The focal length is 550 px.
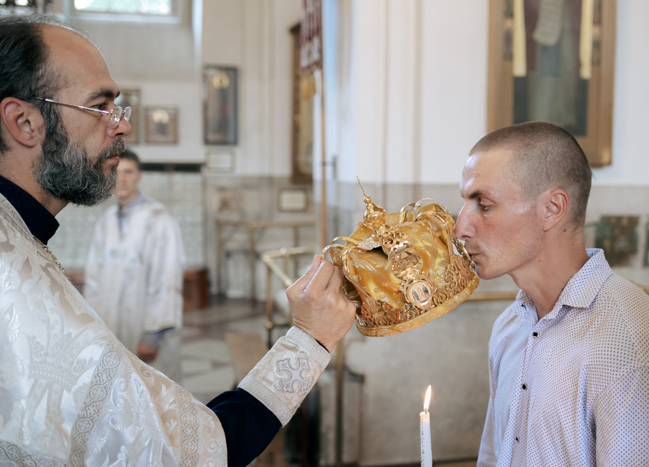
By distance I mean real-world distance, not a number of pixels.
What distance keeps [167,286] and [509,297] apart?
88.4 inches

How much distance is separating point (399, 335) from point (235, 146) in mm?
6605

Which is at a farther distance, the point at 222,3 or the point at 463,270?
the point at 222,3

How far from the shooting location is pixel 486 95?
3.42 m

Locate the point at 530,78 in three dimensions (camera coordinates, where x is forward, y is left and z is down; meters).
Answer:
(3.41, -1.27, -0.96)

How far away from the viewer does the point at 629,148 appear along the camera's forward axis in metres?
3.50

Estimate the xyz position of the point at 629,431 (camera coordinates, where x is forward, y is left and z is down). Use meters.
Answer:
(1.19, -0.66, 0.43)

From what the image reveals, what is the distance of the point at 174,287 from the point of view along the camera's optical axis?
3.82 m

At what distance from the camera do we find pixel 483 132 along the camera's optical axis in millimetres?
3443

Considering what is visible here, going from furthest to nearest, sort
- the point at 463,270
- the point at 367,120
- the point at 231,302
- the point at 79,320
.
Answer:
the point at 231,302 > the point at 367,120 > the point at 463,270 > the point at 79,320

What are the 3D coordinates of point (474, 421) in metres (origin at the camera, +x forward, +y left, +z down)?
(3.56, -0.97, 1.21)

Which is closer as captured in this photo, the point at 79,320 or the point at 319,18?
the point at 79,320

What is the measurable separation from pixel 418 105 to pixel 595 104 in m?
1.12

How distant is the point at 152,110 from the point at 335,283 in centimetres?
895

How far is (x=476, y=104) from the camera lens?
3416 mm

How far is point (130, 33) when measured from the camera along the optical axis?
9883 mm

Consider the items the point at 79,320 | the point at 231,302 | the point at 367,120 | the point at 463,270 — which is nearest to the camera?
the point at 79,320

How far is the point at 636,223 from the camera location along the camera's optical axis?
354 cm

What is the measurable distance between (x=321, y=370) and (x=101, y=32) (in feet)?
32.9

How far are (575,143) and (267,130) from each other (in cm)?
825

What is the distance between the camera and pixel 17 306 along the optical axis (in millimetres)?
1126

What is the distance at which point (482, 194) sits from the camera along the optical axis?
1452 mm

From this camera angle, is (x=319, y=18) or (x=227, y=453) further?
(x=319, y=18)
